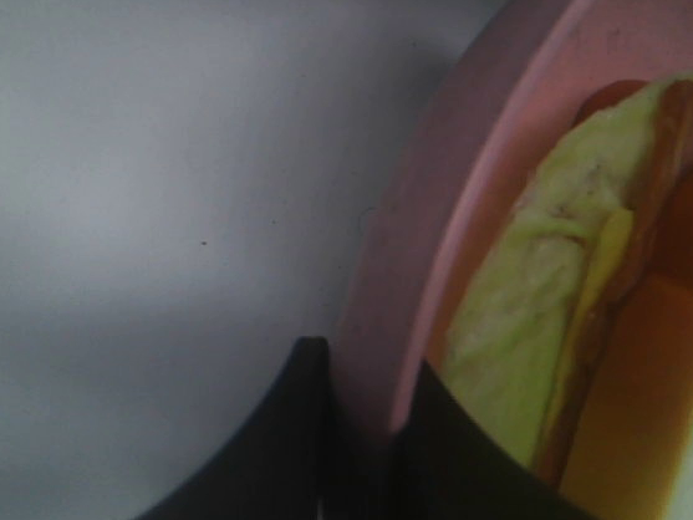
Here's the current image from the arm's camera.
Judging by eye, the surface at x=158, y=438 is 23 centimeters from the camera.
Measured from the camera, the surface at x=246, y=438 is 8 centimeters away.
The actual distance between the surface at x=375, y=457 and the surface at x=246, y=438 is close to 2 centimeters.
The z-distance from the camera to the surface at x=375, y=457 is 9 centimeters.
Of the surface at x=281, y=401 and the surface at x=8, y=375, the camera is farther from the surface at x=8, y=375.
Measured from the camera, the surface at x=478, y=230 is 12 centimeters away.
Relative to the camera, the surface at x=570, y=264 sits at a depth of 12 centimeters.
A string stretched from the surface at x=478, y=230 to the surface at x=281, y=401 would measure 5 centimeters.
